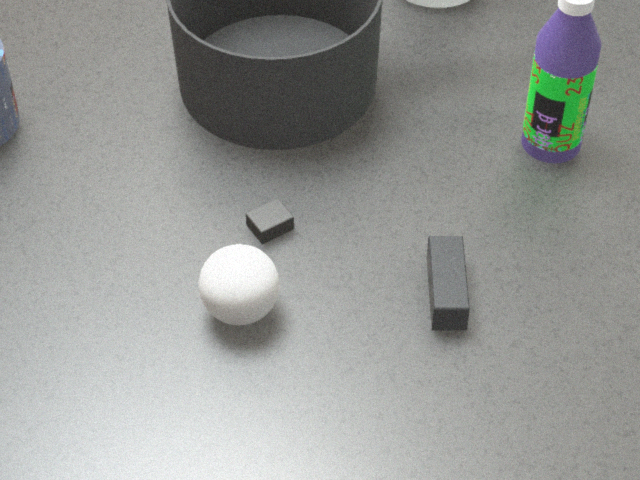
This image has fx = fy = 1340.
Operator: Estimate depth: the block at (270, 221).
Robot: 117.5 cm from the camera.
Operator: The bottle at (561, 83) — depth?
Robot: Estimated at 117.0 cm.
Operator: closer one? pixel (390, 9) / the ball at (239, 284)
Robot: The ball at (239, 284).
Operator: Please give distance of the bottle at (561, 83) from the ball at (239, 284).
Robot: Looks like 33.8 cm.
